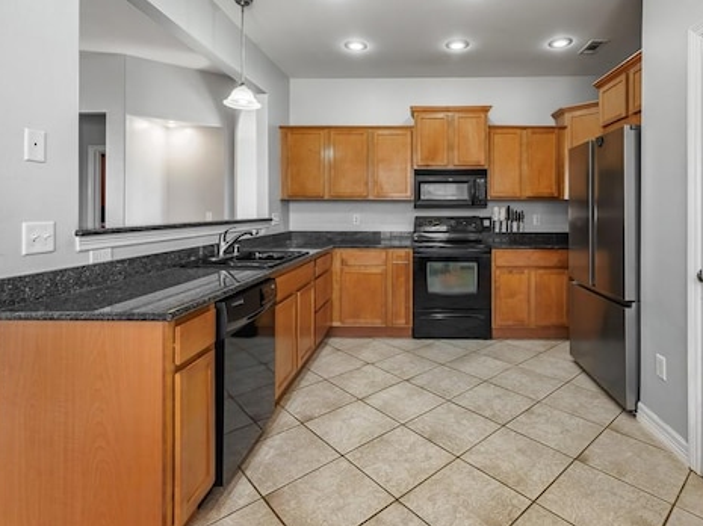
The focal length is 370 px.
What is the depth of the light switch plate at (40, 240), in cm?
141.9
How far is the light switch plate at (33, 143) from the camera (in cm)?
139.9
